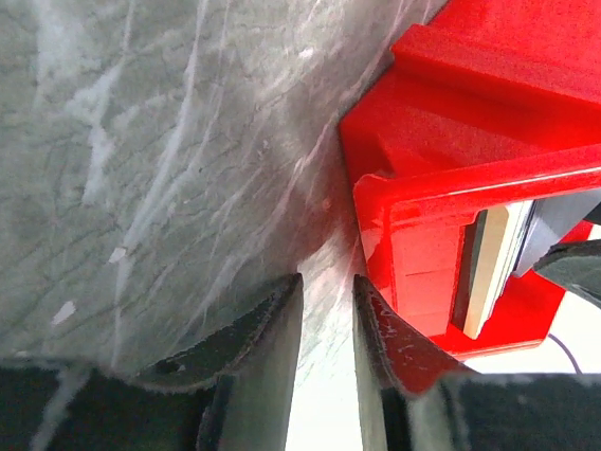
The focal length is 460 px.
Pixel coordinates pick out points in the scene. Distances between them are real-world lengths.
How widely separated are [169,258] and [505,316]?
14.5 cm

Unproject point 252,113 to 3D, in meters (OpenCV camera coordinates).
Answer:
(-0.010, -0.025, 0.104)

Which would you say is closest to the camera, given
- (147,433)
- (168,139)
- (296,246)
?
(147,433)

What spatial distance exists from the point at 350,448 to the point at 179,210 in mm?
303

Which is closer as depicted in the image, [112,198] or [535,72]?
[112,198]

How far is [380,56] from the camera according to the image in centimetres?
13.9

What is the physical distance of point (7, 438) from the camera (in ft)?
0.106

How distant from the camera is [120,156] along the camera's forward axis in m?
0.082

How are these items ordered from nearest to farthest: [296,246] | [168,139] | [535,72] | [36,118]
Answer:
[36,118], [168,139], [535,72], [296,246]

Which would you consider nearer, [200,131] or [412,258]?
[200,131]

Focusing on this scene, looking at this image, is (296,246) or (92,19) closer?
(92,19)

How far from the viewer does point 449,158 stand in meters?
0.112

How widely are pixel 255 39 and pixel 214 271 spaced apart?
0.181 ft

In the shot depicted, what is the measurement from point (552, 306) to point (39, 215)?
18.7 cm

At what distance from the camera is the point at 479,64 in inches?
4.86

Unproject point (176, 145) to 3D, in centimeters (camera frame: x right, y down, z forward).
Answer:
(-2.4, -1.5, 9.1)

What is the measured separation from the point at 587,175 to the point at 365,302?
0.059 metres

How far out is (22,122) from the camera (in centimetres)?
6.7

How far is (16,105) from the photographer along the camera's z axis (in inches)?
2.59

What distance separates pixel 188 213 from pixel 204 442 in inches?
2.18

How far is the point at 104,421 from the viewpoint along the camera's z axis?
0.039 m

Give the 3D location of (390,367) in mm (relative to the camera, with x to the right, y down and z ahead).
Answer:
(15, 23, 73)

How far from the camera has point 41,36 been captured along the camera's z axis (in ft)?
0.212
